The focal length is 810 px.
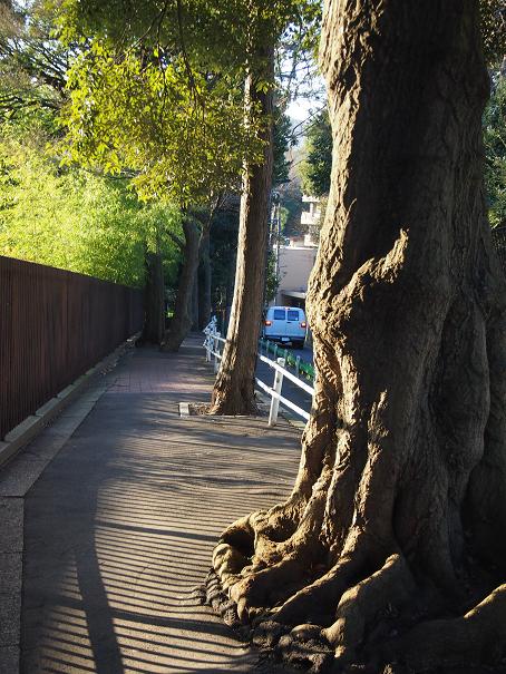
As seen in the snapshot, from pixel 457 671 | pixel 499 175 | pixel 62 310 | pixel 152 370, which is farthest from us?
pixel 152 370

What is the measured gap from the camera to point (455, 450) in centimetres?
480

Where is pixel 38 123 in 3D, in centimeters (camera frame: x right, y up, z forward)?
(-750, 748, 2816)

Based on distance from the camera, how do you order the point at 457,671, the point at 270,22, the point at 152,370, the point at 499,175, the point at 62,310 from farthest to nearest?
1. the point at 152,370
2. the point at 499,175
3. the point at 62,310
4. the point at 270,22
5. the point at 457,671

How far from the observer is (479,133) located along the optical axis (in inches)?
195

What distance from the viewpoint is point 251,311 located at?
42.4 ft

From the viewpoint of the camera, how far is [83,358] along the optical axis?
16578 mm

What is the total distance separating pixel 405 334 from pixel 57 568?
112 inches

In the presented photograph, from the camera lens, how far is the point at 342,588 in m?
4.47

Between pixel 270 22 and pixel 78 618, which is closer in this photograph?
pixel 78 618

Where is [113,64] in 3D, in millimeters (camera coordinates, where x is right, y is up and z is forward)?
(-1706, 3331, 9820)

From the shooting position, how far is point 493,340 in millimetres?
5055

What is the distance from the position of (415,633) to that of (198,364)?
19817mm

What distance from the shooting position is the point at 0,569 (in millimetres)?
5324

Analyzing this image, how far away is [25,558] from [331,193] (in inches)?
128

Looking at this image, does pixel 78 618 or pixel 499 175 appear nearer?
pixel 78 618

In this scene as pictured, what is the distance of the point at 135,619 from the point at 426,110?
3412 mm

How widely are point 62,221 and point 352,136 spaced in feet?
60.1

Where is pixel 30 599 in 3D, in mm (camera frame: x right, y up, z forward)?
(-1352, -1599, 4895)

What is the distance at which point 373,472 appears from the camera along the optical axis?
15.2ft

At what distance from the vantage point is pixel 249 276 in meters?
12.9

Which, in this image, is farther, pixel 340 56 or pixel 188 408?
pixel 188 408

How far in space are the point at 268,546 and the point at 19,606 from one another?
1555 mm
